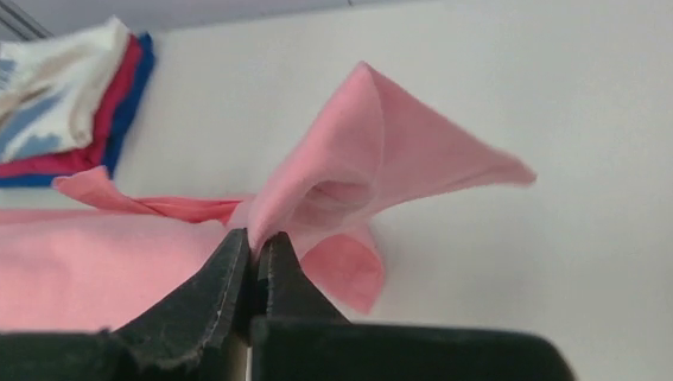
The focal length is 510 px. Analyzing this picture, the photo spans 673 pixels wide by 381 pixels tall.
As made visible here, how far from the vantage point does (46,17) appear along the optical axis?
0.77 metres

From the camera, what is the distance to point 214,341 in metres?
0.07

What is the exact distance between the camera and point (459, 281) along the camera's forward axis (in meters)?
0.41

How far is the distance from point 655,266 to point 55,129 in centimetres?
58.8

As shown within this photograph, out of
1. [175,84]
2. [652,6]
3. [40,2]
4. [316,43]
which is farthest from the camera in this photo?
[40,2]

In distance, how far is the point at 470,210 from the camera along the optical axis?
0.43m

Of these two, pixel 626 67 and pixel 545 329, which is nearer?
pixel 545 329

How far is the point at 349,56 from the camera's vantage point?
0.56 m

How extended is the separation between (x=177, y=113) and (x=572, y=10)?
17.30 inches

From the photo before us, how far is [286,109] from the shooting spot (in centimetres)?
55.6

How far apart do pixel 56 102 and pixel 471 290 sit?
512 millimetres

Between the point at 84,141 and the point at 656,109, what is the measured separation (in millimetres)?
562

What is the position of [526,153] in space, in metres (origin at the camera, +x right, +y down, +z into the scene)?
(0.153, -0.030, 0.438)

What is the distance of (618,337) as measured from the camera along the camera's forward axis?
36.2 centimetres

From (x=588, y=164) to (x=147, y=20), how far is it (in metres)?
0.61

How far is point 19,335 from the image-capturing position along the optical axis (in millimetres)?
31

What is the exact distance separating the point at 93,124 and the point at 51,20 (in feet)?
1.05

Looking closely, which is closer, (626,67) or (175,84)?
(626,67)

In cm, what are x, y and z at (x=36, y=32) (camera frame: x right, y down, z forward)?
(-51.6, -27.2, 81.0)

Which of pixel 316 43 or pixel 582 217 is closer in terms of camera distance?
pixel 582 217

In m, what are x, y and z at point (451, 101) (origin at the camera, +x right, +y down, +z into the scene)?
(0.104, -0.082, 0.486)

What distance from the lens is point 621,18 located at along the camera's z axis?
1.512 ft

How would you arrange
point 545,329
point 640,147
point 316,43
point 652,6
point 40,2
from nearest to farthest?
point 545,329 → point 640,147 → point 652,6 → point 316,43 → point 40,2
